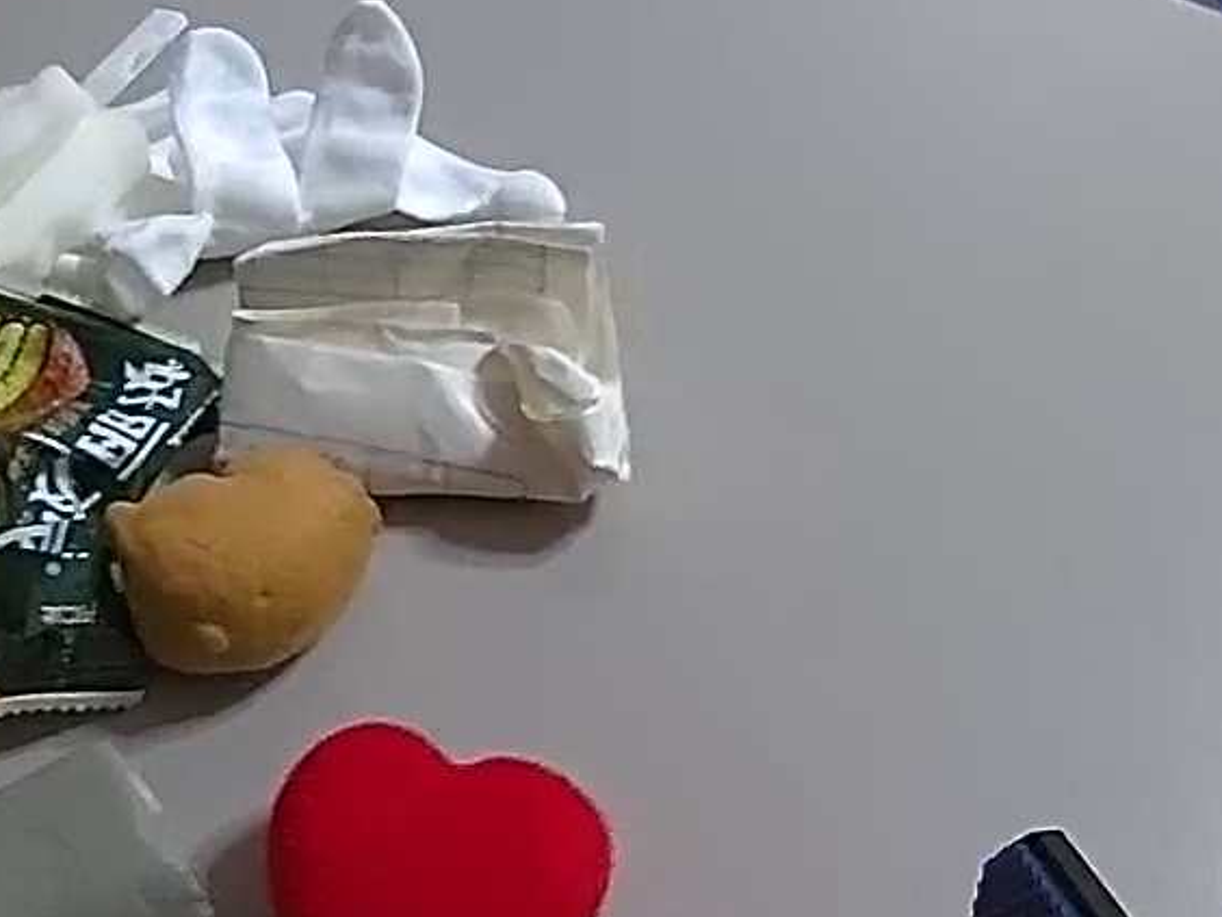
**Question:** If the camera turned toward the brown plush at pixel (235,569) and badly overshot, from which edge of the view would the brown plush leave, right or left?
**Answer:** right

**Question:** If the column index for the brown plush were accidentally copied from the red heart, would it be too large or too small, with columns numbered left to right?
**Answer:** too large

**Question:** Calling sorted(objects, key=lambda o: o.y) on pixel coordinates with y pointing down, which is last, the brown plush or the red heart?
**Answer:** the red heart

